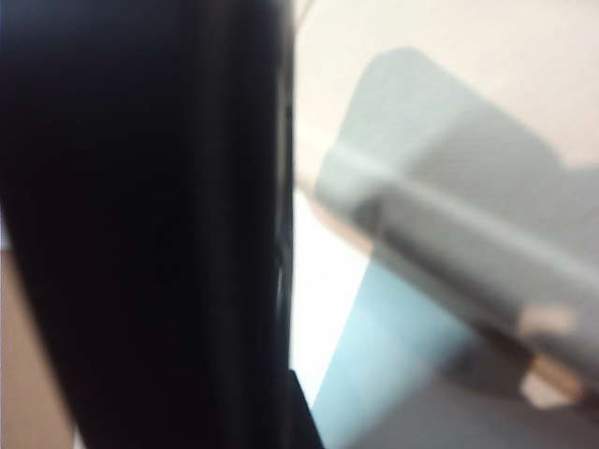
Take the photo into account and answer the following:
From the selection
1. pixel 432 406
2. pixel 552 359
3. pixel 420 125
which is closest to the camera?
pixel 552 359

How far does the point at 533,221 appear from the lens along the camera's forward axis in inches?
5.24

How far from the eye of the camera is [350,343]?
0.17 meters

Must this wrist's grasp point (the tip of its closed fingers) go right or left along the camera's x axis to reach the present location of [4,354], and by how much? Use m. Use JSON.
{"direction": "left", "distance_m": 0.234}

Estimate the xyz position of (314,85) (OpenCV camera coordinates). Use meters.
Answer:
(0.005, -0.070, 0.216)

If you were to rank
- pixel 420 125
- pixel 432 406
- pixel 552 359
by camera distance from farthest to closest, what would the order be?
pixel 420 125
pixel 432 406
pixel 552 359

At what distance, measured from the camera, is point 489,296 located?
0.14m

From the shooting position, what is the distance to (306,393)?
18.6 cm

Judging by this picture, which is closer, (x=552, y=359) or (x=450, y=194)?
(x=552, y=359)

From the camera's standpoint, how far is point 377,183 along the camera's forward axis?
177 millimetres

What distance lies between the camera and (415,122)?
0.17 m

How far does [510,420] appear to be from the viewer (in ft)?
0.42

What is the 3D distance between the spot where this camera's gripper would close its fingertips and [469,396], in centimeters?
7.7

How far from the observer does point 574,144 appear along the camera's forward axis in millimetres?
129

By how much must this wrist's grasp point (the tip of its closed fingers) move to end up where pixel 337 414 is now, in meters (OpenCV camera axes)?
(0.022, 0.041, 0.077)

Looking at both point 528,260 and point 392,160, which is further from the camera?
point 392,160

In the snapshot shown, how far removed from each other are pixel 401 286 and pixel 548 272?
5.1 cm

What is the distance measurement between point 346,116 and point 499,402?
0.13 m

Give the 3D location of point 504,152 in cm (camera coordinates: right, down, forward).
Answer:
(6.7, -2.4, 14.3)

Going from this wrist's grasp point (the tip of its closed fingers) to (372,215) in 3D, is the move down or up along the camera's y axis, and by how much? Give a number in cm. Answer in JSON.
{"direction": "up", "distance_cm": 4.0}

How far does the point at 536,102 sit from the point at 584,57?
18mm

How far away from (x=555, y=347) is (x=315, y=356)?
9.5 centimetres

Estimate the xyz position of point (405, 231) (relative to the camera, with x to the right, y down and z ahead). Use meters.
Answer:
(0.039, 0.003, 0.164)

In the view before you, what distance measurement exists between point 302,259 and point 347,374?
2.20 inches

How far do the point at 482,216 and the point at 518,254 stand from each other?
0.02m

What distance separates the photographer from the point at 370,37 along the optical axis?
0.640 ft

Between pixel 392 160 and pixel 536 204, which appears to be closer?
pixel 536 204
